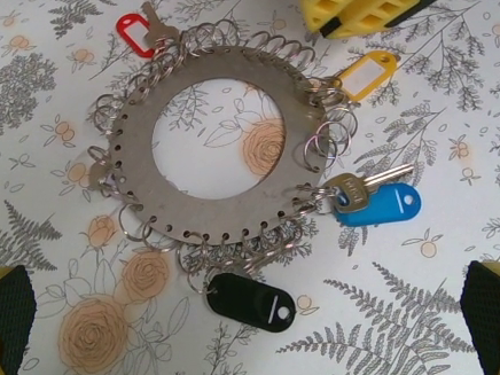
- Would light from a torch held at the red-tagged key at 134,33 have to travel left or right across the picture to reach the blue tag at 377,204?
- Right.
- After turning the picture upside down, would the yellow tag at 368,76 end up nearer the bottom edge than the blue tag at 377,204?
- Yes.
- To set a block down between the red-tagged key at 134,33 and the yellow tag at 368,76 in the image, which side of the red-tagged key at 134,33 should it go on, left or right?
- Right.
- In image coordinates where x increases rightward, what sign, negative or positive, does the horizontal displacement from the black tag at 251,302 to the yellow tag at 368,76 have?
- Positive.
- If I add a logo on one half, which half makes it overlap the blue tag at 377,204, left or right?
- Right.
